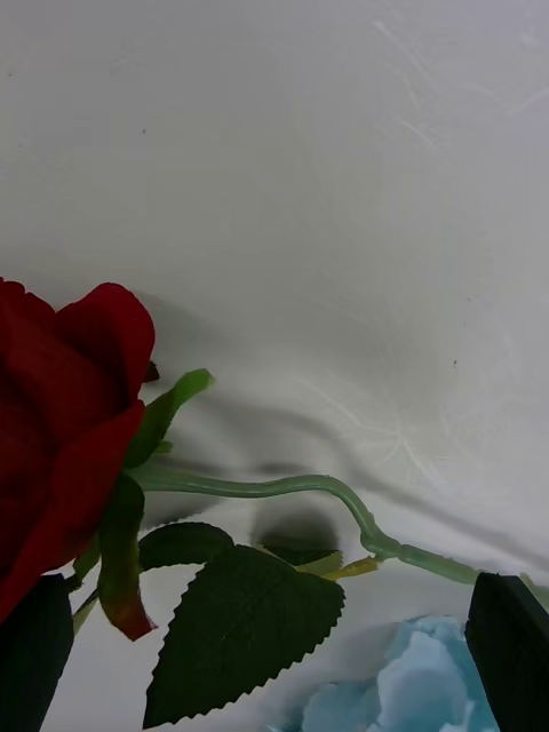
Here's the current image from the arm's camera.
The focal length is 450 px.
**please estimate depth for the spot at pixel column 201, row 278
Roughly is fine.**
12 centimeters

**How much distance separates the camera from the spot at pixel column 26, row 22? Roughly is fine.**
10 centimeters

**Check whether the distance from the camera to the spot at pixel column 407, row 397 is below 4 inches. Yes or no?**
no

